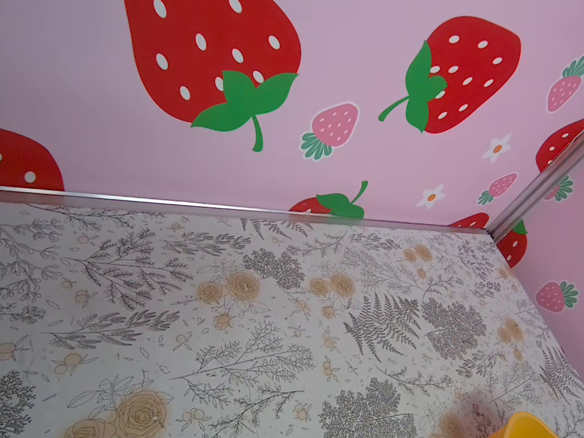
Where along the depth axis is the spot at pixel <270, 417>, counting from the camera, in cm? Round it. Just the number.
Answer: 38
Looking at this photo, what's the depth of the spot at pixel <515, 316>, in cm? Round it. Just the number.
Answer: 64
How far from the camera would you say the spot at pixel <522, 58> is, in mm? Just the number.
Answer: 513
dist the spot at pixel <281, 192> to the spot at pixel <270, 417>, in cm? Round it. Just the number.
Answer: 32
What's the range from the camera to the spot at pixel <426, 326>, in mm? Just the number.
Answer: 536
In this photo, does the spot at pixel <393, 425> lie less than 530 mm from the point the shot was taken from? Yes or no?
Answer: yes
